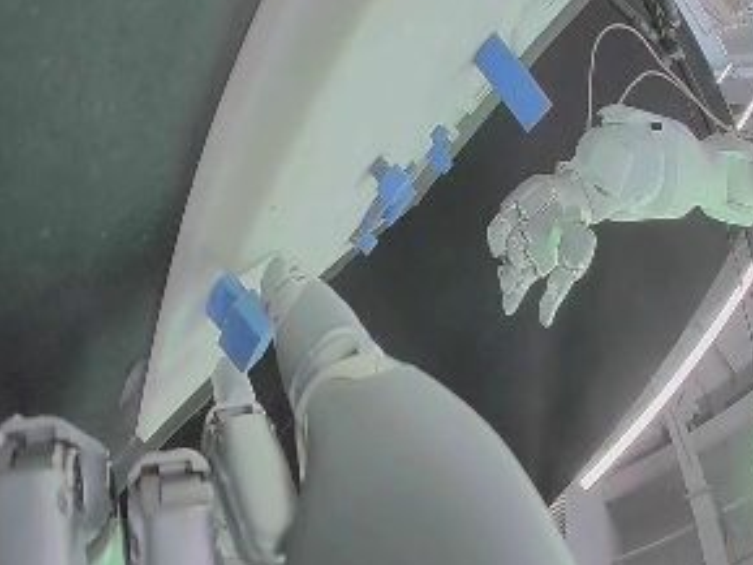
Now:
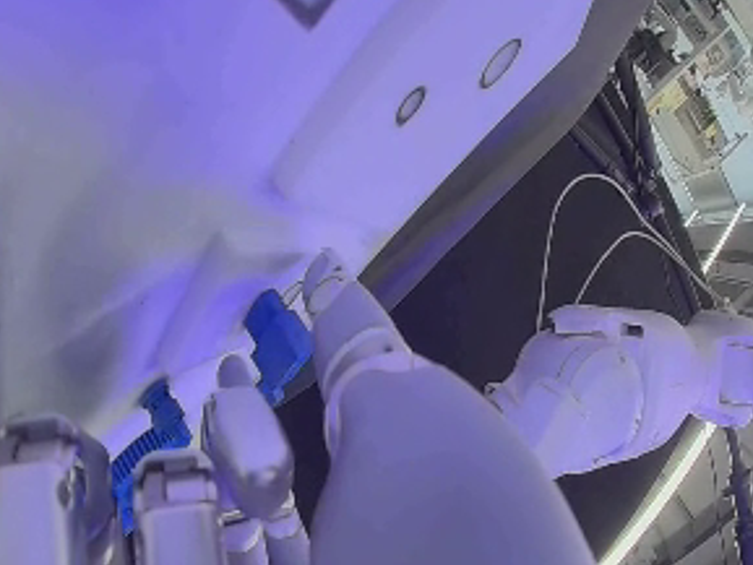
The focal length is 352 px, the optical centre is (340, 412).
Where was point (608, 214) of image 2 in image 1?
[631, 59]
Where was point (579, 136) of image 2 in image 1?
out of view
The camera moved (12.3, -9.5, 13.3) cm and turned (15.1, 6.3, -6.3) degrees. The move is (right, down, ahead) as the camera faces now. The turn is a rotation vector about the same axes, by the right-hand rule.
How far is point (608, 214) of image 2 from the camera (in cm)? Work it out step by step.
In image 1: (631, 59)
Lens distortion: too large to triangulate
Depth ≈ 54.5 cm
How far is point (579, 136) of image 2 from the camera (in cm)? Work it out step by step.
In image 1: out of view, so can't triangulate
Depth ≈ 49.5 cm
